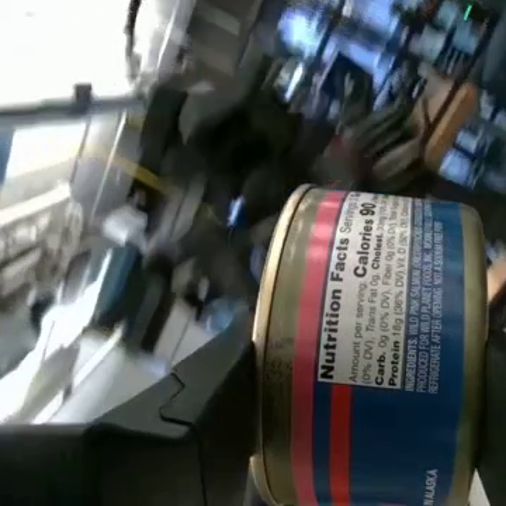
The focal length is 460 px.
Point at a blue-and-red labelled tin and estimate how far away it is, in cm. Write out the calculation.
Location: (368, 345)
Edges: (254, 346), (484, 349)
Apparent size = √((484 - 254)² + (349 - 346)²) = 230 px
Physical size ≈ 4.3 cm
Distance = focal length × physical size / apparent size = 460 × 4.3 / 230 = 8.6 cm
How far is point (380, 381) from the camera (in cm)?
8.4
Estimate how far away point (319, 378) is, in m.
0.086
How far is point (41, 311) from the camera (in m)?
3.800
